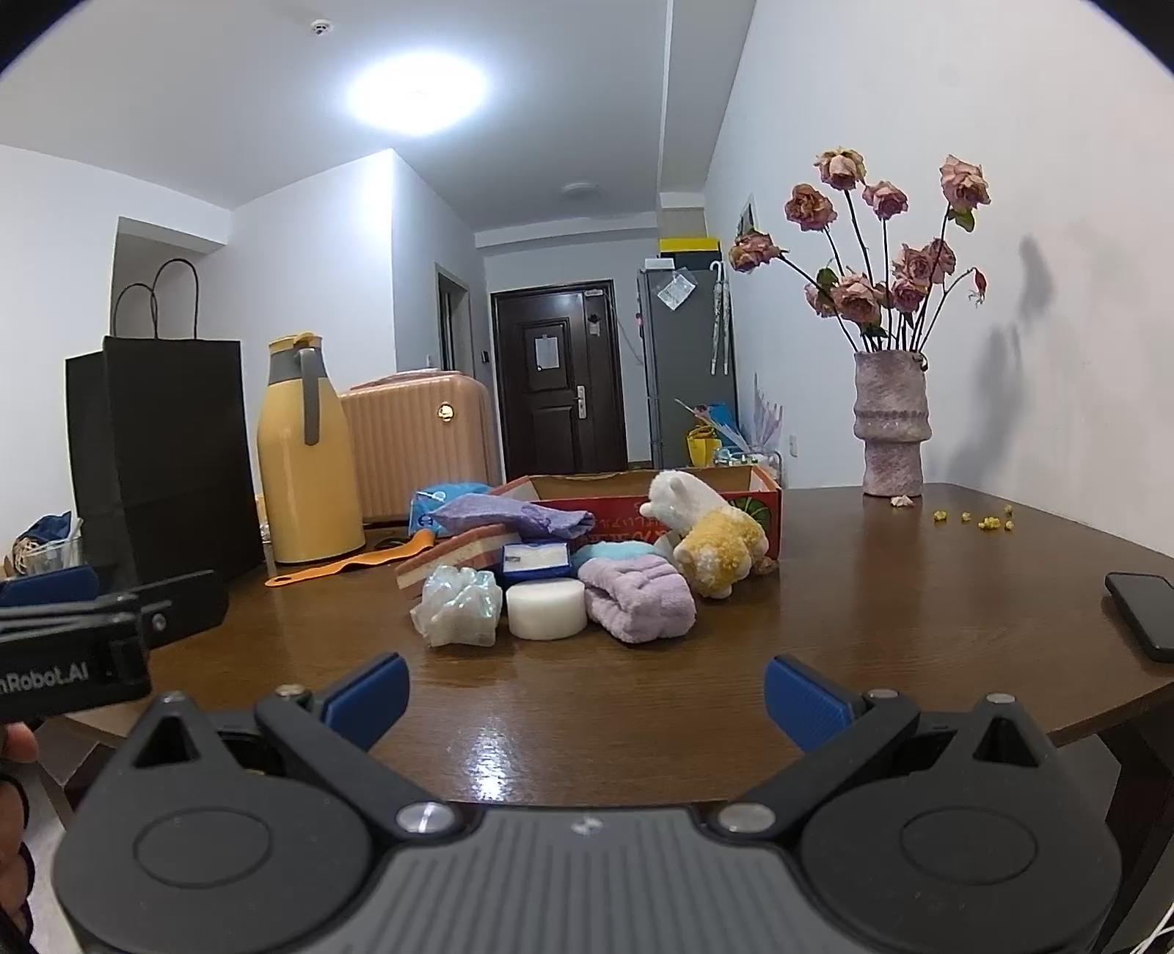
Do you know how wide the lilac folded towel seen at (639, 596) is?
7.7 cm
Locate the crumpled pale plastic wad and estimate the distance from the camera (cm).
(459, 606), 36.5 cm
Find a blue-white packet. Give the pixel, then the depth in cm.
(536, 560), 42.5 cm
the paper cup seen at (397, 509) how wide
I can't see the paper cup here.
